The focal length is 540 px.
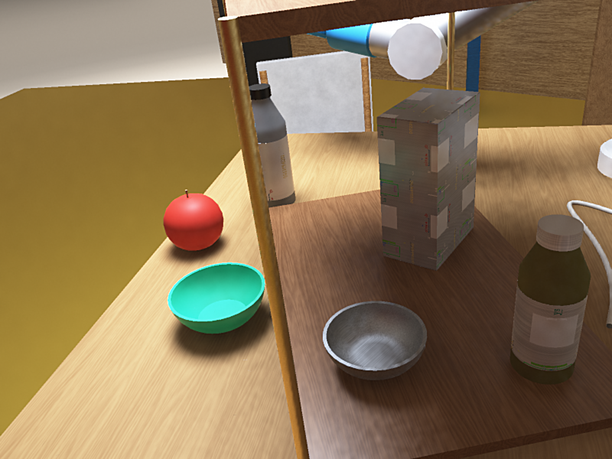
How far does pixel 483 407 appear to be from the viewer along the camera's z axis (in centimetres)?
41.8

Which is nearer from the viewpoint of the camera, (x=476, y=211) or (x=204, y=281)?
(x=204, y=281)

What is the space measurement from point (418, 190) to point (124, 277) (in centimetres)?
210.1

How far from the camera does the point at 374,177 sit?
82.4cm

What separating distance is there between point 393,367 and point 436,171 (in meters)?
0.20

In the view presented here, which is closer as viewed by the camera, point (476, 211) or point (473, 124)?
point (473, 124)

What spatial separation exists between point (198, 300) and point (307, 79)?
1594 mm

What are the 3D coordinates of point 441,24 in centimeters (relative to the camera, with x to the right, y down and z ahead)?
(17.3, -26.3, 69.6)

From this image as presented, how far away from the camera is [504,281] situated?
552 millimetres

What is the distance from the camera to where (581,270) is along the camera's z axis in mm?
386

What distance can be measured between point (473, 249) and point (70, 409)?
0.44 m

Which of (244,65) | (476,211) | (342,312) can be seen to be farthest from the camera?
(476,211)

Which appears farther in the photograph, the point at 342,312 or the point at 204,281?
the point at 204,281

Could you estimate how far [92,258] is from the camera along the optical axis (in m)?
2.59

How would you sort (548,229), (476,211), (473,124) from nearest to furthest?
(548,229) → (473,124) → (476,211)

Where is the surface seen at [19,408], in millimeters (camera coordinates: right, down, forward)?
(-944, 591, 1786)

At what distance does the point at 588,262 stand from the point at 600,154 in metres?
0.24

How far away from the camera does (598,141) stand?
84.7 cm

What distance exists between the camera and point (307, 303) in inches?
21.88

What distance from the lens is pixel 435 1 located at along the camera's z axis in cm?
23.8

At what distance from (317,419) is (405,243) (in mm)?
232

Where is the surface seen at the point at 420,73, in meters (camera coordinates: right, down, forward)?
(0.152, -0.207, 0.718)

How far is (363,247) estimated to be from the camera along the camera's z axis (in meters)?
0.64
